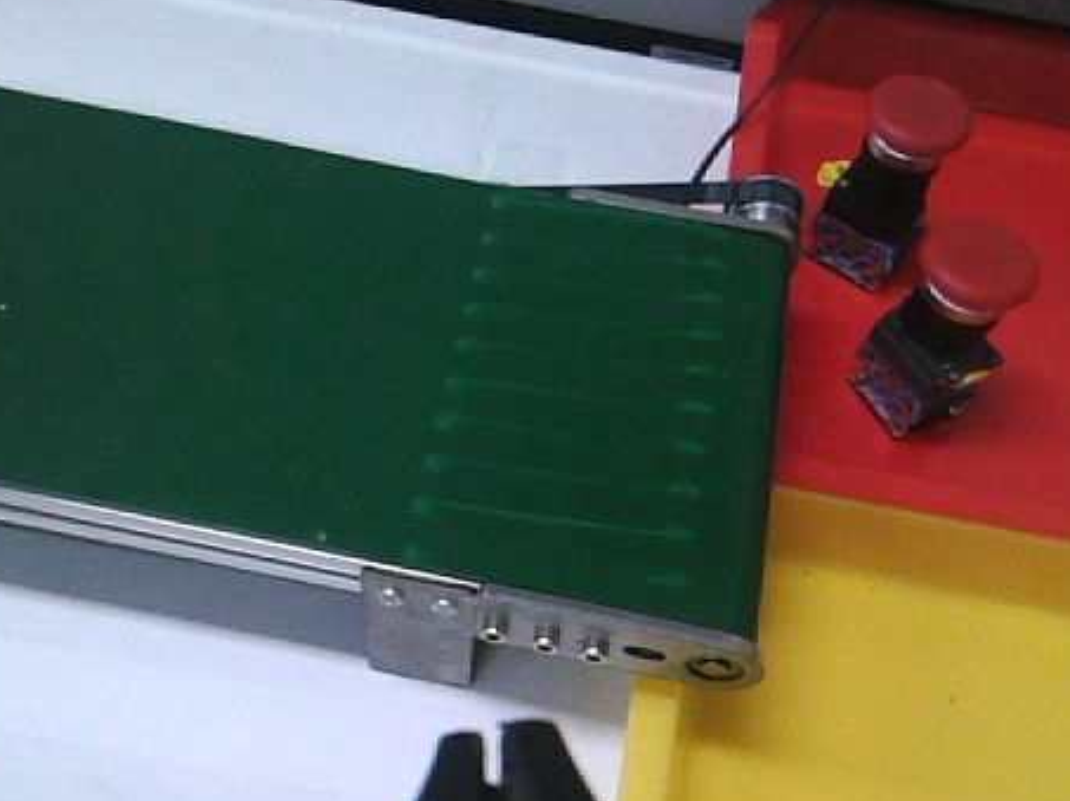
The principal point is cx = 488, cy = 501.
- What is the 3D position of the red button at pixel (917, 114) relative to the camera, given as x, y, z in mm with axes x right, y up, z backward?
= [151, 136, -412]
